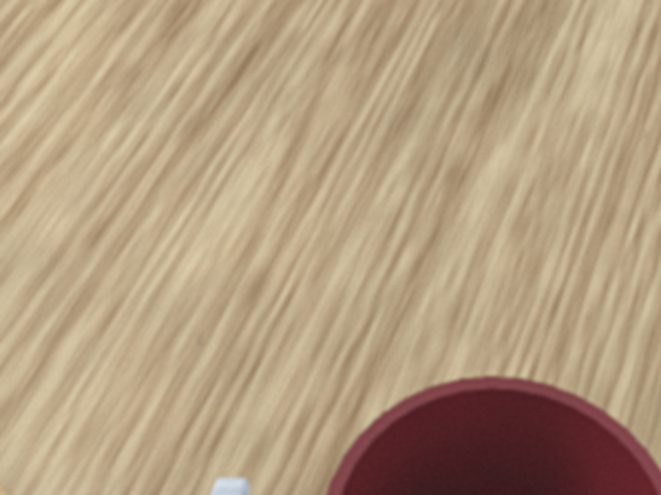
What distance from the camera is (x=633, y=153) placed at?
36.3cm

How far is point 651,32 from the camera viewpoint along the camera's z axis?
39.8cm

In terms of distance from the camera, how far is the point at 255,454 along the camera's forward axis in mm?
303

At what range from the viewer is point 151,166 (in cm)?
36.9

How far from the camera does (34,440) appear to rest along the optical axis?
0.31 meters

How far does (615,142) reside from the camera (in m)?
0.37

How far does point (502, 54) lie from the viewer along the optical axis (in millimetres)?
394
